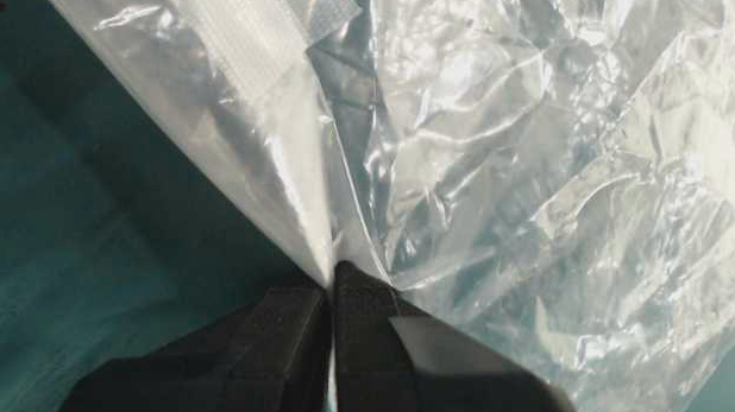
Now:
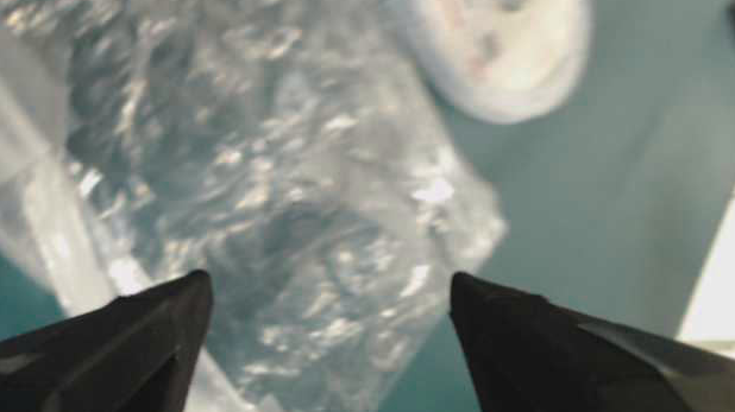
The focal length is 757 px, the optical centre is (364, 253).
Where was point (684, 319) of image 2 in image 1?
out of view
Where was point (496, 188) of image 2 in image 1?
out of view
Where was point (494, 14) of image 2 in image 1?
out of view
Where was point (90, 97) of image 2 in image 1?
out of view
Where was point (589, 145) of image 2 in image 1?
out of view
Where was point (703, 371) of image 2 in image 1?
on the gripper
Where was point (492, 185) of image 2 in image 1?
out of view
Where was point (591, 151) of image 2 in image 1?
out of view
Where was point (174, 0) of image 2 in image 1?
out of view
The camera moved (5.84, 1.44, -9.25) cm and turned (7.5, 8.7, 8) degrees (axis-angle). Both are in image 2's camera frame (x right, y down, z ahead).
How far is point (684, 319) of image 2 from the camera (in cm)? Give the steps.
Match in image 1: out of view, so can't triangulate
Depth by eye ≈ 56.3 cm
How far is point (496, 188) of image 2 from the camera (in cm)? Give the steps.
Match in image 1: out of view, so can't triangulate
Depth by eye ≈ 41.3 cm
